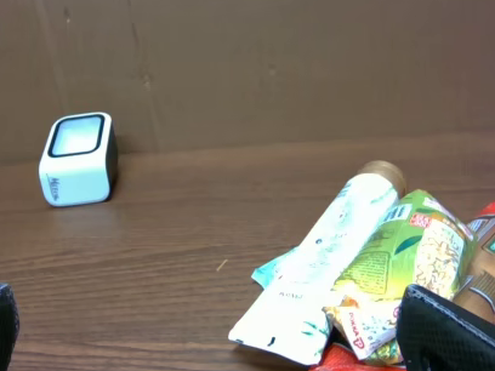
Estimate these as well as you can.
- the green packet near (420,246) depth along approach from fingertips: 137 millimeters.
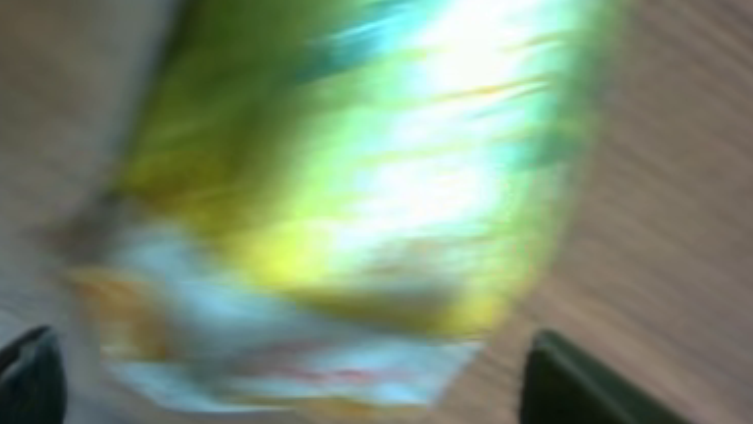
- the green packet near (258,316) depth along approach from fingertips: 18 millimeters.
